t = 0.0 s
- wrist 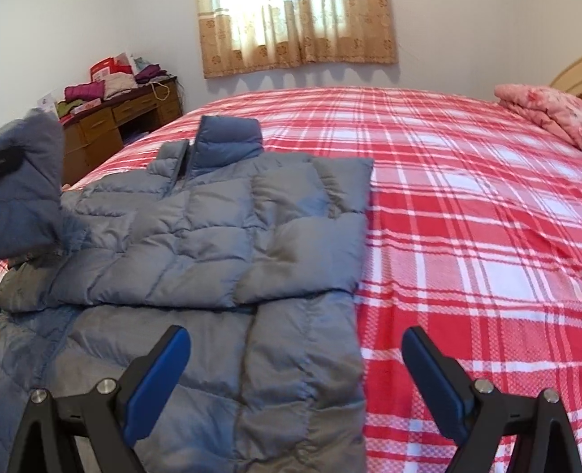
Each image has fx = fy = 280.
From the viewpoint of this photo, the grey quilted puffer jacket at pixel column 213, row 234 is 0.216 m away.
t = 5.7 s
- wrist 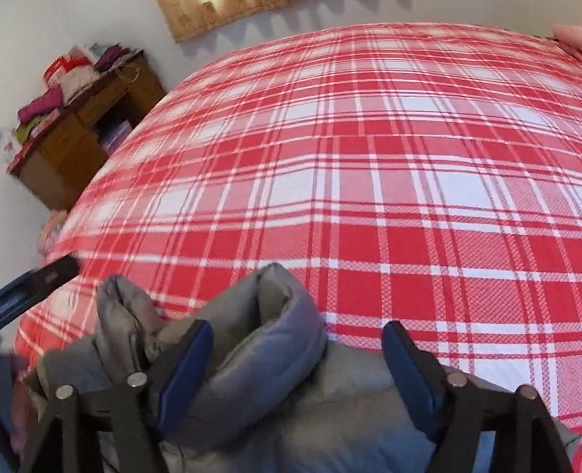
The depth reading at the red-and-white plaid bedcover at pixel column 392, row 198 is 0.236 m.
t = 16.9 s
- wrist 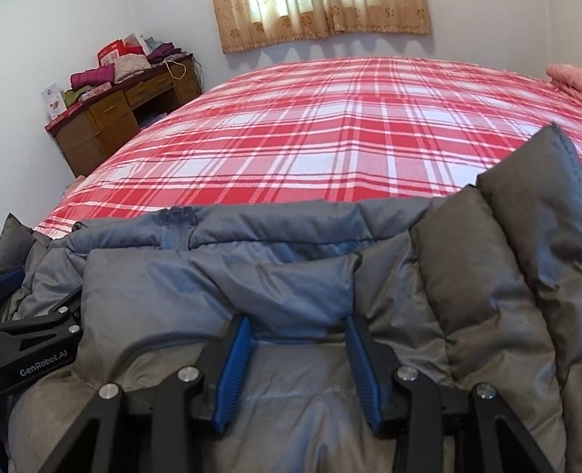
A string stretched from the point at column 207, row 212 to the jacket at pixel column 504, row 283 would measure 0.140 m.
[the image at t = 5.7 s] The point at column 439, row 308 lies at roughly 0.168 m from the camera.
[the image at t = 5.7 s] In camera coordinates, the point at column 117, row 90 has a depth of 1.371 m.
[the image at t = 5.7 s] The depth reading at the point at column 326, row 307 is 0.193 m.
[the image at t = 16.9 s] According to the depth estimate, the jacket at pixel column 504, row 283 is 0.078 m from the camera.
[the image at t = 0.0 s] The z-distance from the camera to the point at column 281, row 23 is 1.585 m.
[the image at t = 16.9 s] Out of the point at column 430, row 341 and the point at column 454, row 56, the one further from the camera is the point at column 454, row 56.
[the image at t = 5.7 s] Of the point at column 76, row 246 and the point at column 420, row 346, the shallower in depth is the point at column 420, row 346.
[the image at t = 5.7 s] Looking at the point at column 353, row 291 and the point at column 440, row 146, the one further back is the point at column 440, row 146.
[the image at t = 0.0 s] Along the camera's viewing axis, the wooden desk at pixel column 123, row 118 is 1.570 m out.
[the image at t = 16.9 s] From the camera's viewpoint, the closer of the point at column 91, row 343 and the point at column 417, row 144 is the point at column 91, row 343.
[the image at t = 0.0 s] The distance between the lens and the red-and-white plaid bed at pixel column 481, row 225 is 0.234 m.
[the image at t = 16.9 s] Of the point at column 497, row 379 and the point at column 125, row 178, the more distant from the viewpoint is the point at column 125, row 178.
